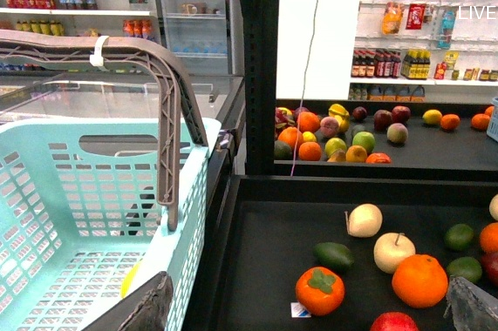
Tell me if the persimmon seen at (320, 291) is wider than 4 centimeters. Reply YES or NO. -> YES
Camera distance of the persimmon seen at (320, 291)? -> 59.5 centimeters
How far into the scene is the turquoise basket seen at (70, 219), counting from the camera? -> 51.2 centimeters
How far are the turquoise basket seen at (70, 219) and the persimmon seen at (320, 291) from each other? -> 41.0 centimeters
